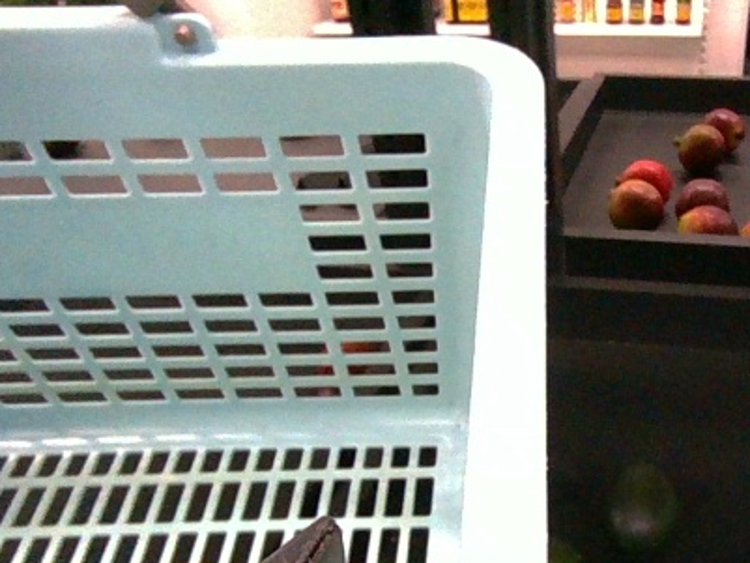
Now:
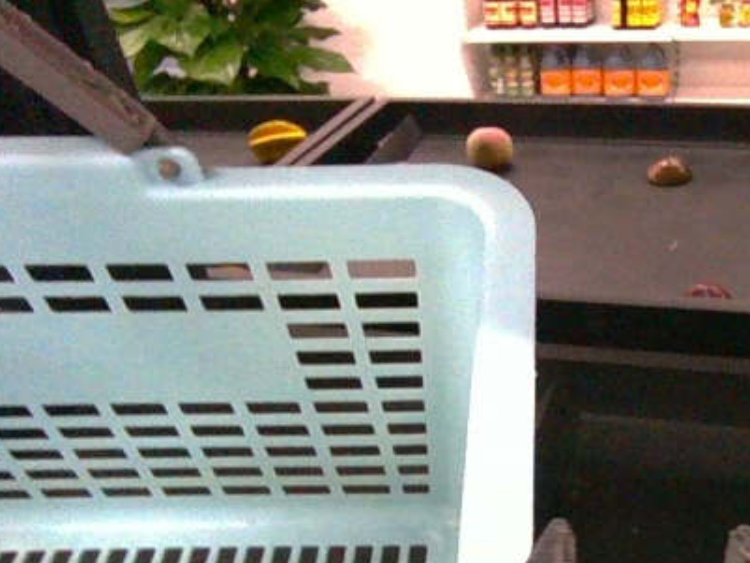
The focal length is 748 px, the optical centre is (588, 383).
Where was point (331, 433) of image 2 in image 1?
[343, 327]
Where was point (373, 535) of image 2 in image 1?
[383, 437]
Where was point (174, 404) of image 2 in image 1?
[188, 296]
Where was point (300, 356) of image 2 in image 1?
[312, 241]
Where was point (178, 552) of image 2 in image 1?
[192, 454]
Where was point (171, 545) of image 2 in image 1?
[185, 447]
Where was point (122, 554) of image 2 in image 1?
[138, 456]
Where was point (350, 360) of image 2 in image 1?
[361, 245]
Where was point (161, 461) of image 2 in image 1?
[175, 360]
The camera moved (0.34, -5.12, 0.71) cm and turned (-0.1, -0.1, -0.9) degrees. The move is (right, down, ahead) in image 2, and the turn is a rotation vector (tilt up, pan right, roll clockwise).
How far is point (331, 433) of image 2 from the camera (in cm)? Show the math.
In image 1: (343, 327)
Lens distortion: small
With the camera's turn undone = (343, 327) rotated by (0.1, 0.1, 0.9) degrees = (345, 322)
Shift in y = 322 - 433 = -111 px
Pixels from centre = 322 - 383 = -61 px
Depth = (focal length * move down - pixels from centre * move ahead) / shift = (748 * (-5.12) - (-61) * 0.71) / (-111) = (-3829.76 - (-43.31)) / (-111) = -3786.45 / (-111) = 34.1 cm
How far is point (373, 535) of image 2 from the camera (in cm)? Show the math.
In image 1: (383, 437)
Lens distortion: small
With the camera's turn undone = (383, 437) rotated by (0.1, 0.1, 0.9) degrees = (384, 432)
Shift in y = 432 - 535 = -103 px
Pixels from centre = 432 - 383 = 49 px
Depth = (focal length * move down - pixels from centre * move ahead) / shift = (748 * (-5.12) - 49 * 0.71) / (-103) = (-3829.76 - 34.79) / (-103) = -3864.55 / (-103) = 37.5 cm
